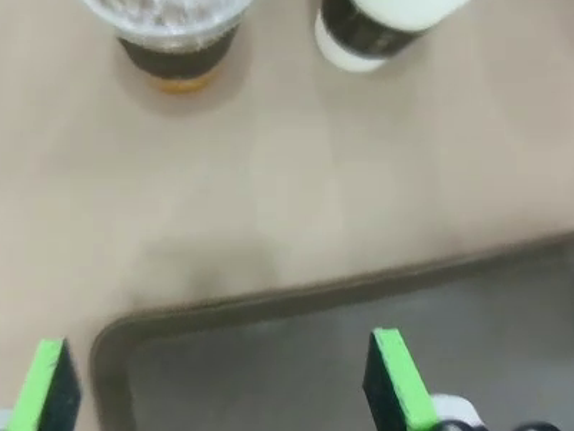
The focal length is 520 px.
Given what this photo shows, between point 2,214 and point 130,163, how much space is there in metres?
0.096

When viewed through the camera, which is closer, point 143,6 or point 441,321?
point 143,6

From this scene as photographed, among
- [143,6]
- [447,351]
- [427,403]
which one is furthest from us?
[447,351]

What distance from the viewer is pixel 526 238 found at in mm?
378

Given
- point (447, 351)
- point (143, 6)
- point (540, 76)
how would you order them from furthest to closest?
point (540, 76) → point (447, 351) → point (143, 6)

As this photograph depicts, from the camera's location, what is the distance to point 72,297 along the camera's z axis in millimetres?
316

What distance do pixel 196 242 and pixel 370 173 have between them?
128mm

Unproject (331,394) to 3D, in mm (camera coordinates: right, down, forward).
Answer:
(30, 122, 338)

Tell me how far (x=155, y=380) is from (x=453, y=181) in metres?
0.251

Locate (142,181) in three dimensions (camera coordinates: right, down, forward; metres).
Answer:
(-0.095, -0.022, 0.330)

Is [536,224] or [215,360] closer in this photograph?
[215,360]

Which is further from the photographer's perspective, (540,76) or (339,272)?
(540,76)

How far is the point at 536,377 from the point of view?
36.9 centimetres

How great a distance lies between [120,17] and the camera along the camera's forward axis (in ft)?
0.588

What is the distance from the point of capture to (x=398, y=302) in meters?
0.352

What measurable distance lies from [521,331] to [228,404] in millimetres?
227

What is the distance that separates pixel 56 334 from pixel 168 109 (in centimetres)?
16.8

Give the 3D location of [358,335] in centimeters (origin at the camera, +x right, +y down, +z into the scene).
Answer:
(4.9, 8.2, 34.5)

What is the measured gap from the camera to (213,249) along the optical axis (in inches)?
13.20

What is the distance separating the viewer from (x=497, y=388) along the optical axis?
0.361m

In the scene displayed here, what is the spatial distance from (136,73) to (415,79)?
0.203m

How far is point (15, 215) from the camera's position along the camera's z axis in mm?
313

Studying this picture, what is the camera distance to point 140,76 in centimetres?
33.4
